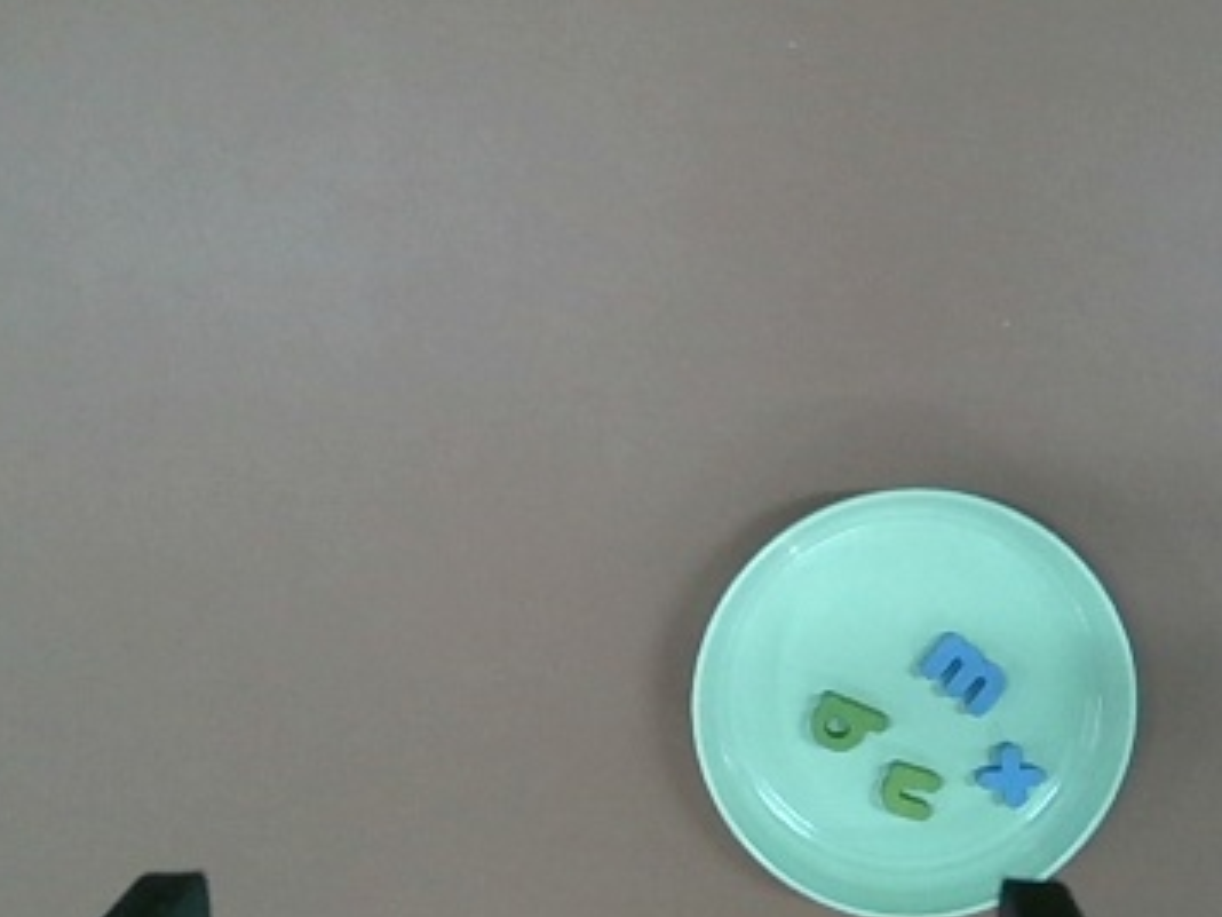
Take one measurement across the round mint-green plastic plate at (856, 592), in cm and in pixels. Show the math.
Real size ~ 19.9 cm
Edge pixels: (695, 705), (1134, 705)
Size in pixels = 1134 - 695 = 439 px
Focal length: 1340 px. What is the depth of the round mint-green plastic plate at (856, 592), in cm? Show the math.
Distance = focal length * real size / size in pixels = 1340 * 19.9 / 439 = 60.7 cm
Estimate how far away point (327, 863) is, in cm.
63.5
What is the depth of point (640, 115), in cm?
60.5
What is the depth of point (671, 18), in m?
0.601
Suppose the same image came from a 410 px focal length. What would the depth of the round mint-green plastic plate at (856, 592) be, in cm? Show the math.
Distance = focal length * real size / size in pixels = 410 * 19.9 / 439 = 18.6 cm
